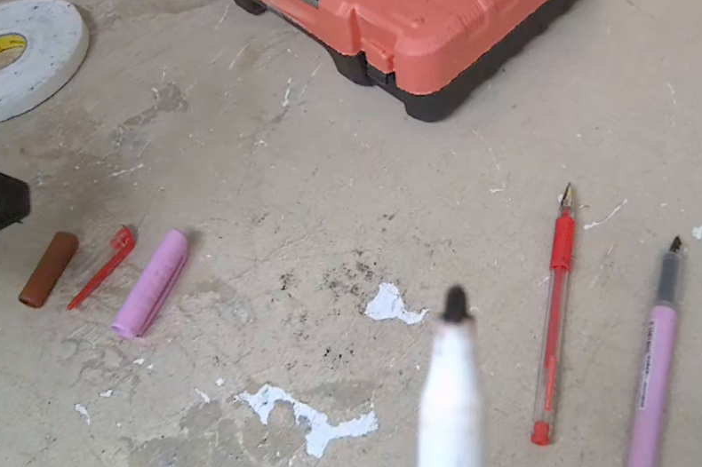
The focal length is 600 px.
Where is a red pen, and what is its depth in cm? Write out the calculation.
Location: (562, 222)
Edge pixels: (540, 444), (569, 183)
Apparent size = sqrt((569 - 540)^2 + (444 - 183)^2) = 263 px
Physical size: about 13.4 cm
Distance = focal length * physical size / apparent size = 600 * 13.4 / 263 = 30.6 cm
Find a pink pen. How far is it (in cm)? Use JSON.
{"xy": [663, 318], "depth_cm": 27.7}
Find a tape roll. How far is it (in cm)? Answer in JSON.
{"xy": [5, 59], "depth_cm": 43.4}
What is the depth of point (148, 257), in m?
0.336
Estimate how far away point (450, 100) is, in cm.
36.0
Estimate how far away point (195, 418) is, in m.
0.283
